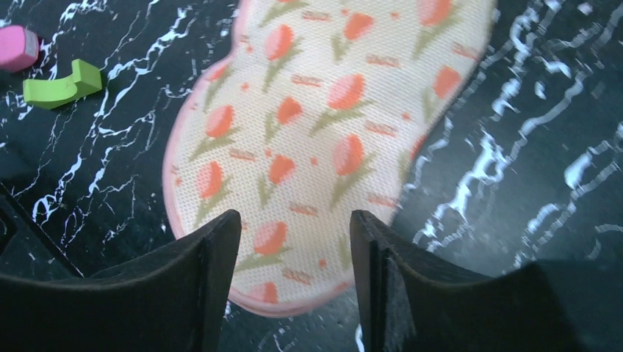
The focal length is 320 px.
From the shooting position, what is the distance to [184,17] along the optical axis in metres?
0.321

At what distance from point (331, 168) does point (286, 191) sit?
0.038 m

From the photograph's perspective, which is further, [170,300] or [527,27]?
[527,27]

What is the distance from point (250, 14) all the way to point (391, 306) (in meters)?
0.247

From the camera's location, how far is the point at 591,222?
217 millimetres

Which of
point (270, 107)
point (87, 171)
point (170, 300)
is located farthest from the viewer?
point (87, 171)

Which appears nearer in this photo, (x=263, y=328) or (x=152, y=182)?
(x=263, y=328)

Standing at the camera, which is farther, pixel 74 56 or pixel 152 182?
pixel 74 56

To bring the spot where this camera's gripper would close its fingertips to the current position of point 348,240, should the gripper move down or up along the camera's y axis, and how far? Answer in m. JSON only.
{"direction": "down", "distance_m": 0.025}

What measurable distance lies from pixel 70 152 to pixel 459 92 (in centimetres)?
39.0

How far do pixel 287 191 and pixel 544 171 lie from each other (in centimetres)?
18.6

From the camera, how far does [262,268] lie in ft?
0.743

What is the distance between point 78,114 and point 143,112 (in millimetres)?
85

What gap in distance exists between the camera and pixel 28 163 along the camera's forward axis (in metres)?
0.354

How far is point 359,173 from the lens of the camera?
21.9 centimetres

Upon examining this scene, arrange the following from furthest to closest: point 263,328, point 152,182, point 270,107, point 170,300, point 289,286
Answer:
point 152,182 > point 263,328 > point 270,107 > point 289,286 > point 170,300

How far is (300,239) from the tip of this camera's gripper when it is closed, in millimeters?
81

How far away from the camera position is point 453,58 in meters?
0.213

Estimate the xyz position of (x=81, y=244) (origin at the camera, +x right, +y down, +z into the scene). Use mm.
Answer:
(-236, 67, 324)

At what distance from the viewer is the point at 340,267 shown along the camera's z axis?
216 mm

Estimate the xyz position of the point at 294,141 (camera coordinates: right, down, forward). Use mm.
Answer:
(-13, -28, 236)

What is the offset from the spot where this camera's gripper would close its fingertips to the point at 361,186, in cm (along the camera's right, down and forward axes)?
(4.2, -1.2, 6.9)

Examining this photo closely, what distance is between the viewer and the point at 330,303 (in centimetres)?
25.5

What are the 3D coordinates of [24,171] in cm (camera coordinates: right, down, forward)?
(-32.3, -0.9, 35.4)

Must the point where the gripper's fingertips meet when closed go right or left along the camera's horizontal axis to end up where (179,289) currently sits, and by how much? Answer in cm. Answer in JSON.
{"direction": "left", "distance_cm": 2.4}

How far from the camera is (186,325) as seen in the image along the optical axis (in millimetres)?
82
